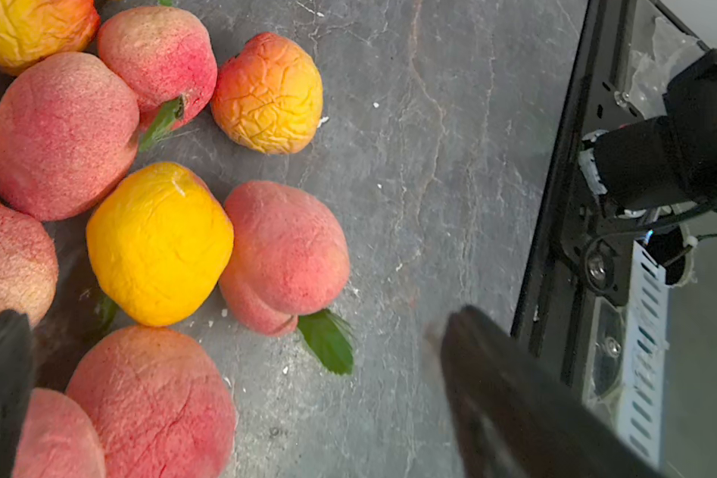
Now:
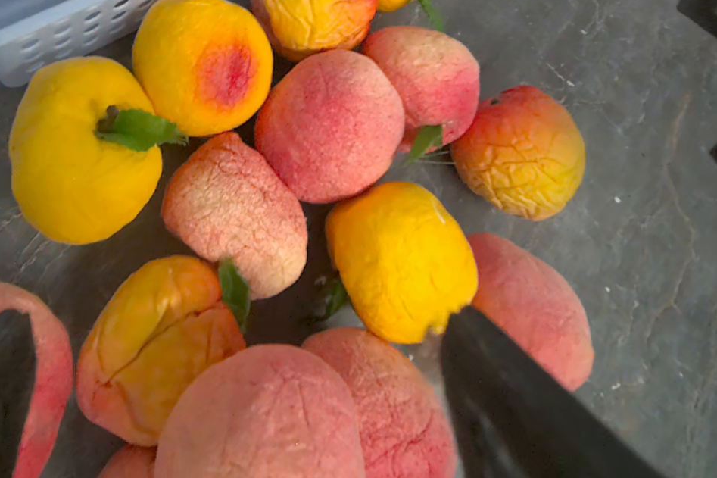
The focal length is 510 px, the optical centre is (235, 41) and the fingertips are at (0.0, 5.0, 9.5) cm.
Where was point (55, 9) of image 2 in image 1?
out of view
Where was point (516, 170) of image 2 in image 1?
[260, 115]
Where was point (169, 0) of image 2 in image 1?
out of view
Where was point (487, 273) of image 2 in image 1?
[243, 224]
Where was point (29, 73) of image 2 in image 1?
out of view
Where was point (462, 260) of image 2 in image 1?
[207, 223]
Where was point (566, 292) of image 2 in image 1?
[314, 212]
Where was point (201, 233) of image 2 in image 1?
out of view
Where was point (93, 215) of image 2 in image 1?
out of view
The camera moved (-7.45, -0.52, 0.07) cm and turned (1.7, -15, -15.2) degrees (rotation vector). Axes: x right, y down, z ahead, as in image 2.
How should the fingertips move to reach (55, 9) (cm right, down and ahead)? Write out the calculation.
Match in image 1: out of view, so can't triangulate
Depth by eye ≈ 20.0 cm
Right of the camera = (x − centre x) × depth / focal length = (55 − 235) × 20.0 / 510 = -7.1 cm
Down from the camera = (y − centre y) × depth / focal length = (9 − 41) × 20.0 / 510 = -1.3 cm
Offset = (right, down, depth) − fingertips = (-7.1, -1.3, 20.0) − (0.0, 5.0, 9.5) = (-7.1, -6.3, 10.5) cm
Would closing now pinch that exact spot? no
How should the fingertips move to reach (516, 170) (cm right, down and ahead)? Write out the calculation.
Match in image 1: (260, 115)
Lens distortion: small
With the camera's turn undone = (260, 115) rotated by (-1.7, 15, 15.2) degrees = (374, 156)
Shift in x = 374 − 516 = -142 px
Pixels from centre = 374 − 235 = 139 px
Depth = (focal length × move right − pixels from centre × move ahead) / shift = (510 × (-7.45) − 139 × 0.07) / (-142) = (-3799.5 − 9.73) / (-142) = -3809.23 / (-142) = 26.8 cm
Right of the camera ≈ 14.8 cm
Down from the camera ≈ 6.3 cm
Offset = (right, down, depth) − fingertips = (14.8, 6.3, 26.8) − (0.0, 5.0, 9.5) = (14.8, 1.3, 17.3) cm
Would closing now pinch that exact spot? no
